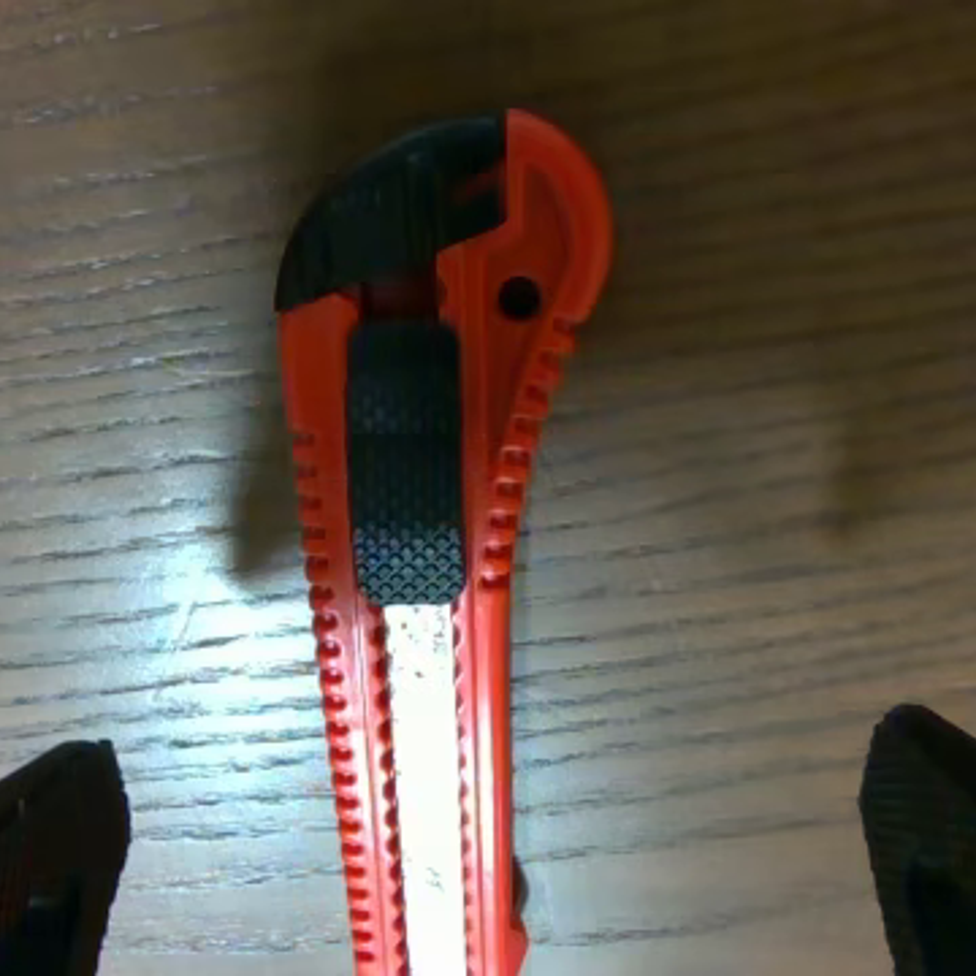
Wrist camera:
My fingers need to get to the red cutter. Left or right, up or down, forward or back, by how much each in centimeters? left: 0, then up: 5, then forward: 3
